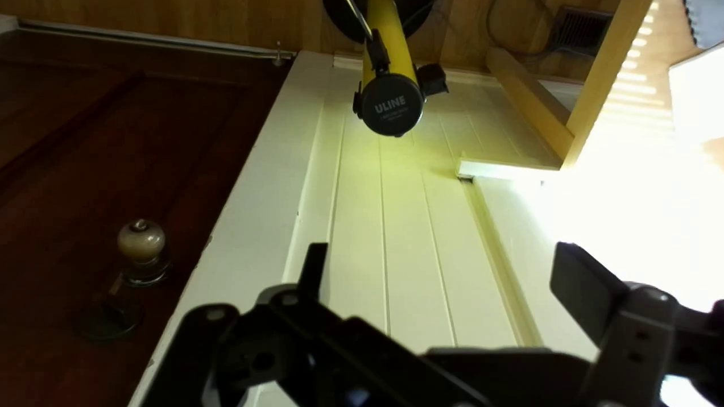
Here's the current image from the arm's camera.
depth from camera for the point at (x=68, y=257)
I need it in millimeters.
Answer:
567 mm.
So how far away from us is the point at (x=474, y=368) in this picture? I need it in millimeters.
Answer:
90 mm.
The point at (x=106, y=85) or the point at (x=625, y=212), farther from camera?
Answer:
The point at (x=106, y=85).
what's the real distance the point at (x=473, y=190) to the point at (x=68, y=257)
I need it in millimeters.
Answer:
665 mm.
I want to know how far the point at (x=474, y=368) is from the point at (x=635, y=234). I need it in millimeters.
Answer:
810 mm.
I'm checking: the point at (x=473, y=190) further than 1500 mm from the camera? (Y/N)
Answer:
N.
